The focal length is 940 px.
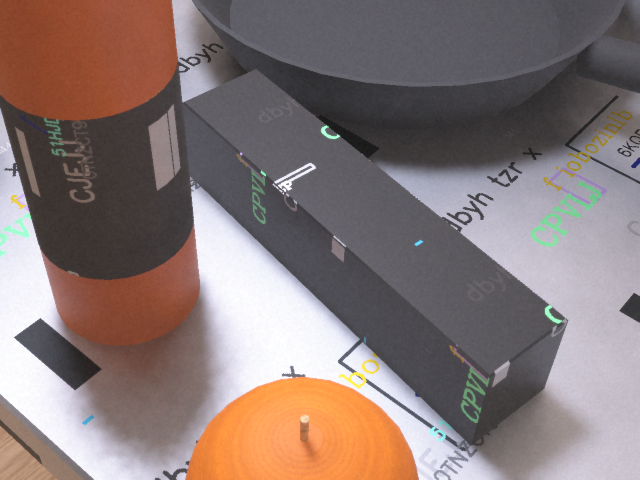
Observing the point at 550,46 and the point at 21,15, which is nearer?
the point at 21,15

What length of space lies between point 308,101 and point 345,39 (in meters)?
0.067

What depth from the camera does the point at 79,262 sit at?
0.338m

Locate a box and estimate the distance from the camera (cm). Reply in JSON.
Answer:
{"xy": [374, 254], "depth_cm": 35.0}

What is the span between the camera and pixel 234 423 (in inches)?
10.95

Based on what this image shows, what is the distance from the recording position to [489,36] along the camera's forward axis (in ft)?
1.703

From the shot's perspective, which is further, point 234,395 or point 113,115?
point 234,395

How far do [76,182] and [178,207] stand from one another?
0.044 meters

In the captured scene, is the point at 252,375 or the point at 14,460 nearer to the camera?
the point at 252,375

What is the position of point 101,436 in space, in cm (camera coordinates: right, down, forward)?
(-8.0, 7.2, 34.5)

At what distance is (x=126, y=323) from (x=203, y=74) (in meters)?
0.178

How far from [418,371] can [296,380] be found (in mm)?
73

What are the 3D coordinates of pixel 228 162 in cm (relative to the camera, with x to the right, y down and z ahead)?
(-3.9, -3.3, 39.9)

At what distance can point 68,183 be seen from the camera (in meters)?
0.309

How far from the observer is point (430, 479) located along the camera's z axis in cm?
33.6

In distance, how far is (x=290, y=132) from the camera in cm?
39.7

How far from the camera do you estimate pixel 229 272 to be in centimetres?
40.1

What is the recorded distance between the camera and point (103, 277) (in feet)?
1.125
